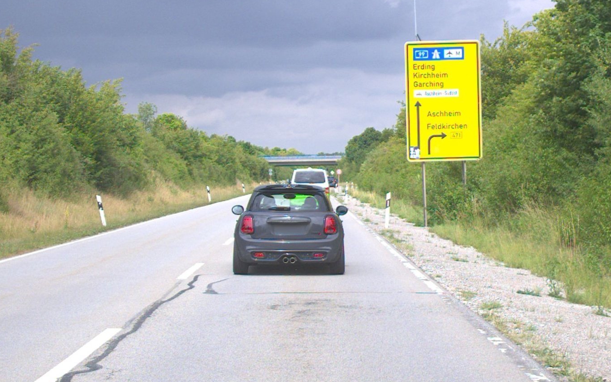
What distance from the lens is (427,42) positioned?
1945 inches

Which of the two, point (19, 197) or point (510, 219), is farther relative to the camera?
point (19, 197)

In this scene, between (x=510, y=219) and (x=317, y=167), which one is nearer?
(x=510, y=219)

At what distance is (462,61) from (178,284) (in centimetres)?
2914

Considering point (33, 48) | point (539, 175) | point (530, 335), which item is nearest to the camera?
point (530, 335)

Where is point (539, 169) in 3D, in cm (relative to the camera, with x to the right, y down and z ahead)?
(636, -57, 4190)

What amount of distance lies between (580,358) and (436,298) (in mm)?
6134

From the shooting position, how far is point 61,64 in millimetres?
76018

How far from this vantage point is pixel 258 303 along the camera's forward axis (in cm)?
1835

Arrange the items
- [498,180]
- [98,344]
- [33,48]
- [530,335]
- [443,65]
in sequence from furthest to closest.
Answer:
[33,48], [443,65], [498,180], [530,335], [98,344]

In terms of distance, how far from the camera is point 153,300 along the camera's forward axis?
1889 cm

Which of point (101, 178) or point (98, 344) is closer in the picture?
point (98, 344)

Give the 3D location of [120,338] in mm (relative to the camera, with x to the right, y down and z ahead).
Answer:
(-1731, 1366, 14460)

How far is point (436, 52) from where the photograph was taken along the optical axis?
49.4 meters

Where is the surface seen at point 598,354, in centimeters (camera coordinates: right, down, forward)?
(261, 145, 1372)

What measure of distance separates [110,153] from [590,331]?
195 feet

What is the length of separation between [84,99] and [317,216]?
52.6 m

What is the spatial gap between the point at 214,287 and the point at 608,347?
7.62 metres

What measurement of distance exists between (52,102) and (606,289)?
42.7m

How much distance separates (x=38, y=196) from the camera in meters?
56.3

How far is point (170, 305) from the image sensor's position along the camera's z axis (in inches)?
726

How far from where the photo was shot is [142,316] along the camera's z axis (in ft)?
55.4

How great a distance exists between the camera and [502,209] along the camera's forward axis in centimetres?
4711
